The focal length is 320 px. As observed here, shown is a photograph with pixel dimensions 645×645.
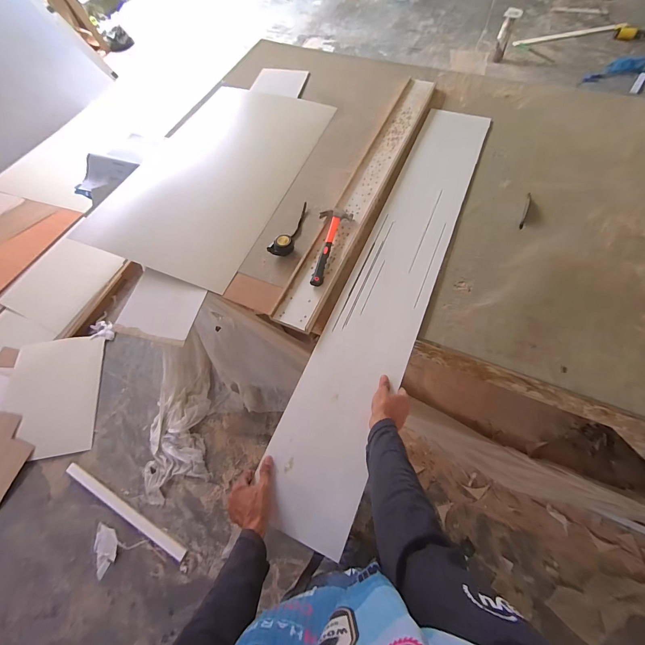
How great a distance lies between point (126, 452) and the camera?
1.417 meters

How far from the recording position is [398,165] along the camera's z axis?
103.2 cm

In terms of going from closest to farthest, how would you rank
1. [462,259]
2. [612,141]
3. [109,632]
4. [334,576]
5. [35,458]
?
[334,576] < [462,259] < [612,141] < [109,632] < [35,458]

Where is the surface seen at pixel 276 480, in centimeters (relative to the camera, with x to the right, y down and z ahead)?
(-9.3, 32.3, 64.7)

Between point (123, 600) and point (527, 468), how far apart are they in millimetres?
1584

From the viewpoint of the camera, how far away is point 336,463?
0.659m

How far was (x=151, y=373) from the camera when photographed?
1.580 metres

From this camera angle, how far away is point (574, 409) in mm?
775

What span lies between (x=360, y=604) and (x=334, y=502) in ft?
1.003

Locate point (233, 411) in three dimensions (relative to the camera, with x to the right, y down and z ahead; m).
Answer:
(-0.421, 0.421, 1.496)

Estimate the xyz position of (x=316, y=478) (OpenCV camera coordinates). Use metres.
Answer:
(-0.012, 0.321, 0.650)

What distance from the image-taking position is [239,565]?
500 millimetres

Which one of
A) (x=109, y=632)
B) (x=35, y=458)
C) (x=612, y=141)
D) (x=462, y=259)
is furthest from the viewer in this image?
(x=35, y=458)

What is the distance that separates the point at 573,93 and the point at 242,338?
1.532m

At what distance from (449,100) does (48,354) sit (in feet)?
7.083

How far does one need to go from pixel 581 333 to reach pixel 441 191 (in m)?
0.543

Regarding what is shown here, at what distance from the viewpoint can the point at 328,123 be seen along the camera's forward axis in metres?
1.199

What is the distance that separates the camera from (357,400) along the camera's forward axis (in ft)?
2.304

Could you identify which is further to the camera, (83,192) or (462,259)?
(83,192)

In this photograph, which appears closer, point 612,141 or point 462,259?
point 462,259

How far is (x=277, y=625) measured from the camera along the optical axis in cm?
36.9

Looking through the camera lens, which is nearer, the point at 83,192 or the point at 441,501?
the point at 83,192

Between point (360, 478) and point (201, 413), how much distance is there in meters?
1.075
